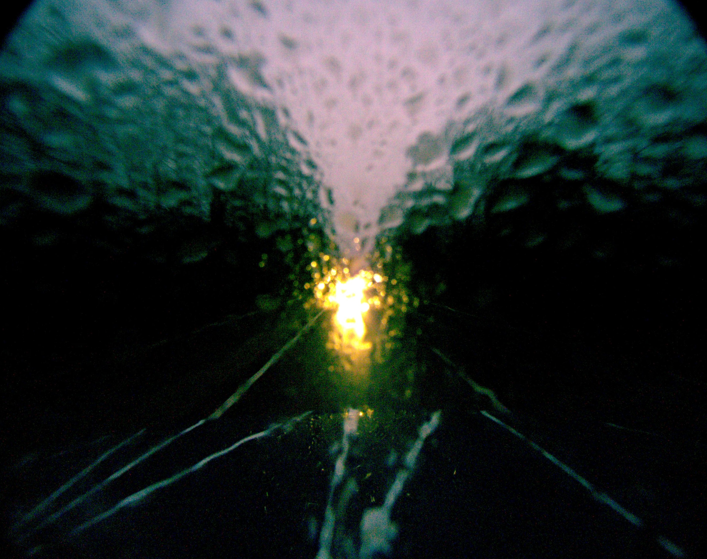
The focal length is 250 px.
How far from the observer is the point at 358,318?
10.2m

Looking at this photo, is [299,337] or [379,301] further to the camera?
[379,301]

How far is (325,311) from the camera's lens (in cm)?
1399

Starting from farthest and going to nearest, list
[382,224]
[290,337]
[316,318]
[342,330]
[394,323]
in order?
[382,224]
[316,318]
[394,323]
[342,330]
[290,337]

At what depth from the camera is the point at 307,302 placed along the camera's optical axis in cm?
2121

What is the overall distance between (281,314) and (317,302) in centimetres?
692

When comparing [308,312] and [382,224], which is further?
[382,224]

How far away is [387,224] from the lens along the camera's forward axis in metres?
74.7

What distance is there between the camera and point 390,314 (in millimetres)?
10977

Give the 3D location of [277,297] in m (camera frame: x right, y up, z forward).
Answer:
(-10.04, -2.41, 33.42)

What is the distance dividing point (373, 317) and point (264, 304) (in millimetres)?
21991

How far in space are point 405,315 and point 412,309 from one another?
2.14 m

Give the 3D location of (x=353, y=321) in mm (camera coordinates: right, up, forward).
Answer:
(-1, -1581, 9506)

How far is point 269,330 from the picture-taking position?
9276 millimetres

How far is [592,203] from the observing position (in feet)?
45.8

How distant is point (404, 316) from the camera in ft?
34.9

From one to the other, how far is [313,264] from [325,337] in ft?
168

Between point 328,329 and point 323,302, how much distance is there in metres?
11.6

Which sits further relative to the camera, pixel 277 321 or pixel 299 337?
pixel 277 321

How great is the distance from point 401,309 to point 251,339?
754 centimetres

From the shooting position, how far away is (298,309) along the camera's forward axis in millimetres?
15642

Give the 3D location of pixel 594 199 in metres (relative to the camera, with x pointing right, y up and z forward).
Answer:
(13.43, 4.42, 14.09)

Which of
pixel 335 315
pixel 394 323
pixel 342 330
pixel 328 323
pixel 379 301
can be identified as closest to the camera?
pixel 342 330
